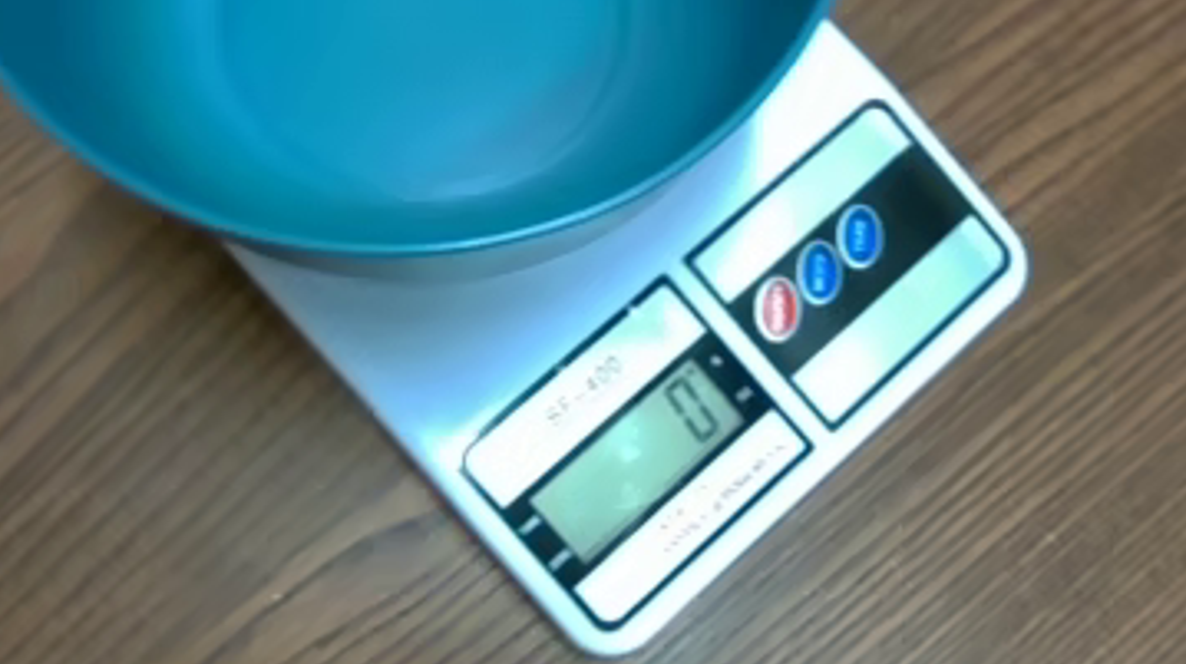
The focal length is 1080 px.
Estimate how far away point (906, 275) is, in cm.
26.8
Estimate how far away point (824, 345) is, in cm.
26.3
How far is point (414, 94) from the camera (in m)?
0.244
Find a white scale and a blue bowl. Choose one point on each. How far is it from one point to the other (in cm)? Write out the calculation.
White scale: pixel (626, 394), depth ≈ 25.6 cm
Blue bowl: pixel (391, 54), depth ≈ 24.5 cm
Gap in the image plane ≈ 9.4 cm
Depth gap = 25.6 − 24.5 = 1.1 cm
Total distance = √(gap in the image plane² + depth gap²) = √(9.4² + 1.1²) = 9.5 cm
